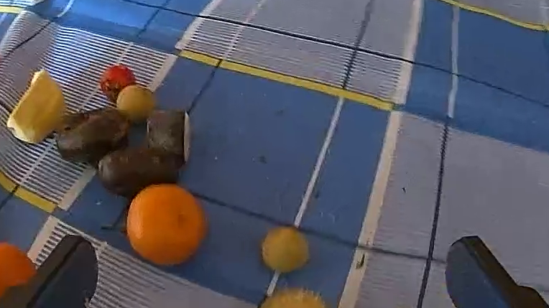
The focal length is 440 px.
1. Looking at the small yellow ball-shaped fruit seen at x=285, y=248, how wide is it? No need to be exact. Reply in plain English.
Close to 2 centimeters.
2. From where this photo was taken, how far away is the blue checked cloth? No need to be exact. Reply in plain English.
29 centimeters, roughly.
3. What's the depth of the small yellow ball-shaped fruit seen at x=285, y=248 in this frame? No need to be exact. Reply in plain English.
Close to 21 centimeters.
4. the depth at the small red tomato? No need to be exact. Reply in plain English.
I'd say 29 centimeters.
